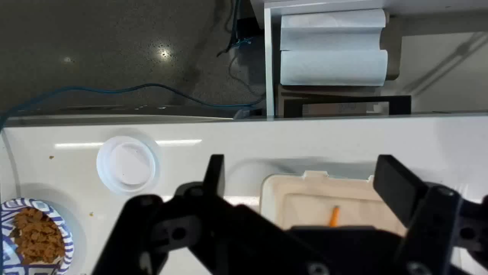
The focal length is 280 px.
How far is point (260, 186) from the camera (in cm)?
42.0
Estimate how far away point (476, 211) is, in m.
0.11
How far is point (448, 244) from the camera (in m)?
0.08
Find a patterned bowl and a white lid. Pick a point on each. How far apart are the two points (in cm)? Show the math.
Patterned bowl: at (12, 205), depth ≈ 45.0 cm
White lid: at (126, 159), depth ≈ 44.3 cm
Difference in the image plane ≈ 20.0 cm
Depth difference = 45.0 − 44.3 = 0.7 cm
Distance = √(difference in the image plane² + depth difference²) = √(20.0² + 0.7²) = 20.0 cm
